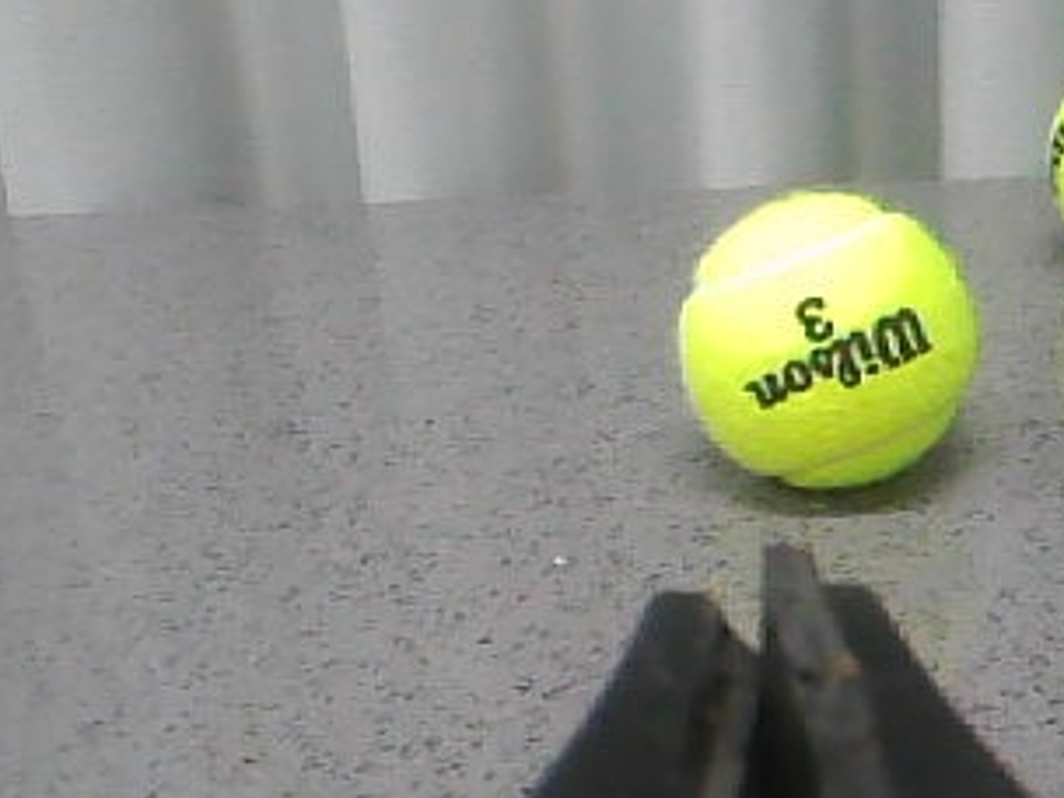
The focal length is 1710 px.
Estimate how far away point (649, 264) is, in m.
0.58
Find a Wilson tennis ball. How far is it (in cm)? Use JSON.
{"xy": [827, 341], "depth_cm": 36.5}
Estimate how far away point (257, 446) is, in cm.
44.6
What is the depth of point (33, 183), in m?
0.68
